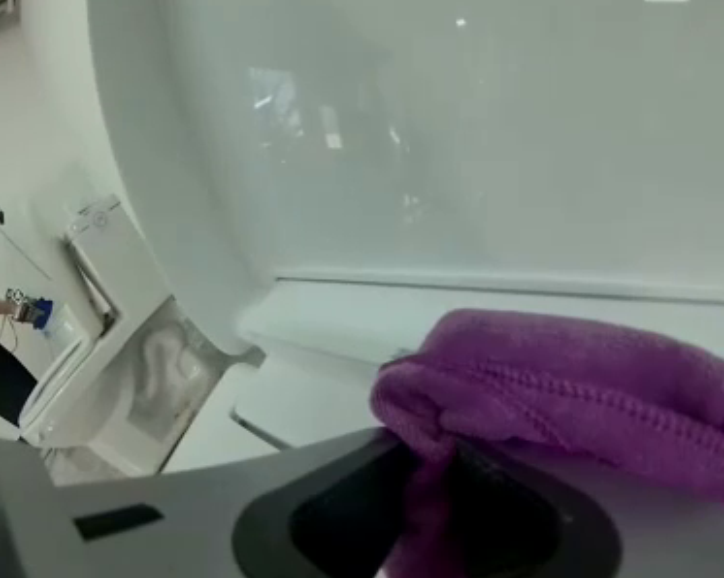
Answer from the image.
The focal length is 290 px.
[request] Of the lid at (544, 41) and the point at (204, 130), which has the smaller depth? Reply in plain English.
[reply] Pretty sure it's the lid at (544, 41).
[request] Could you check if the point at (528, 109) is closer to the camera than 5 centimeters?
[reply] no
[request] Of the point at (309, 247) and the point at (587, 146), which lies nearer to the camera? Reply in plain English.
[reply] The point at (587, 146), it seems.
[request] From where this photo was taken, how far away is the point at (464, 450)? Reply in plain English.
[reply] Its depth is about 8.3 centimeters.
[request] If I drew a straight line from the lid at (544, 41) to the point at (204, 130), how long would it be? Reply in plain English.
[reply] Roughly 19.5 centimeters.
[request] I'd like to know the distance between the point at (464, 450) and the point at (528, 109). Reply in plain English.
[reply] Somewhere around 11.8 centimeters.
[request] Tell me by how much the point at (187, 452) is farther from the camera than the point at (404, 152). Reply in plain English.
[reply] Close to 7.4 centimeters.
